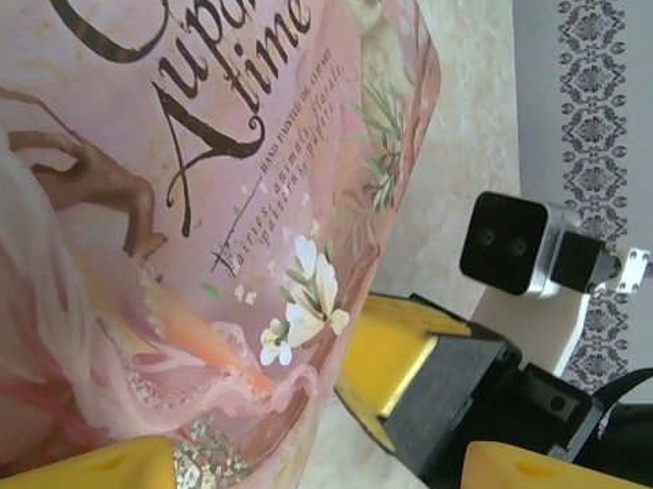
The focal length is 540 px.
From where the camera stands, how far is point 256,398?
0.12m

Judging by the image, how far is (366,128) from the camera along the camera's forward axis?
169 mm

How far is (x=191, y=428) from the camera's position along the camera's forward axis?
4.21 inches

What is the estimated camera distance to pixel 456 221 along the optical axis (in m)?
0.47

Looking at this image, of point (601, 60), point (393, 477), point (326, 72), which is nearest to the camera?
point (326, 72)

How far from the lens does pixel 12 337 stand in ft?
0.26

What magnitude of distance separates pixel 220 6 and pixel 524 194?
2.158 ft

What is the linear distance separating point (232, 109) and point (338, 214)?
48 mm

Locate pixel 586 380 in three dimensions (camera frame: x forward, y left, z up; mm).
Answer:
(699, -341, -179)

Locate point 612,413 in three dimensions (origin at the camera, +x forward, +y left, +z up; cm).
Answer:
(24.8, -13.4, -7.9)

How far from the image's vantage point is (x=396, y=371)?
18.3 centimetres

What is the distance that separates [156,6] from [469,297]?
43.7 cm

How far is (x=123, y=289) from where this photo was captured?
0.312 feet

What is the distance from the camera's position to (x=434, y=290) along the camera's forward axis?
429 millimetres

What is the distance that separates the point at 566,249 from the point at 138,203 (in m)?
0.18

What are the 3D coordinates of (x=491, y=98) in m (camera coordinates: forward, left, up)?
(0.560, -0.169, 0.149)

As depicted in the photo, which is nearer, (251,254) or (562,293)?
(251,254)

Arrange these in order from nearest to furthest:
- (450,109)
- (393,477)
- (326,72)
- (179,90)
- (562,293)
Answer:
(179,90)
(326,72)
(562,293)
(393,477)
(450,109)

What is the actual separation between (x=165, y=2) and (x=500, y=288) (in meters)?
0.18

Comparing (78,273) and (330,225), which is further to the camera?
(330,225)

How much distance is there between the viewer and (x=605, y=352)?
683 millimetres

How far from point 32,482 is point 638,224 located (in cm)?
71.4

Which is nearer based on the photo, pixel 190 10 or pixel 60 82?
pixel 60 82
